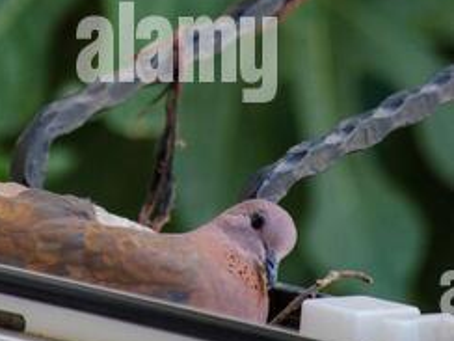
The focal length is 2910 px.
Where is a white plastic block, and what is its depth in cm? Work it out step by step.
Location: (352, 319)
Endpoints: (300, 321), (419, 313)
Apparent span = sqrt((419 - 300)^2 + (321 - 313)^2) = 119 px
Actual span ≈ 5.0 cm
Distance from the camera = focal length * actual span / apparent span = 2910 * 5.0 / 119 = 122.3 cm
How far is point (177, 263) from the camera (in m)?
1.251
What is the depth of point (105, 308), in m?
1.216
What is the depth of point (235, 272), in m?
1.264
